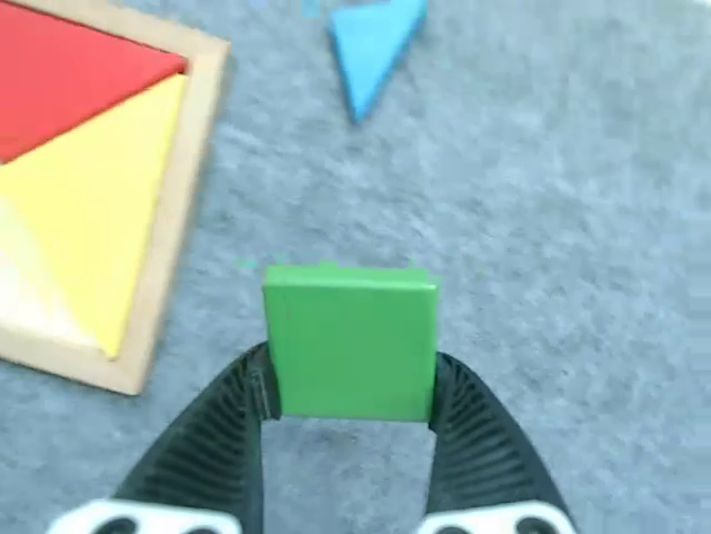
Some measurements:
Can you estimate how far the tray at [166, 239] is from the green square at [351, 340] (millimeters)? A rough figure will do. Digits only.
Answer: 82
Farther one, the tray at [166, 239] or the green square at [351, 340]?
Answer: tray
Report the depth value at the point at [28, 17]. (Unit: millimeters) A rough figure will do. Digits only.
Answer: 149
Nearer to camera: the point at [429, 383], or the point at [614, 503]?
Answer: point at [429, 383]
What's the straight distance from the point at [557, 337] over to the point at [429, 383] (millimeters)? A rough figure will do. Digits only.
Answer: 85
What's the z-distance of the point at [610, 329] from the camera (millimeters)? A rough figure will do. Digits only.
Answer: 178
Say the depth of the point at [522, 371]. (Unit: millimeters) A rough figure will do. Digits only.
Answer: 177
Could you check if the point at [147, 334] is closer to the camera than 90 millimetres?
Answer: no
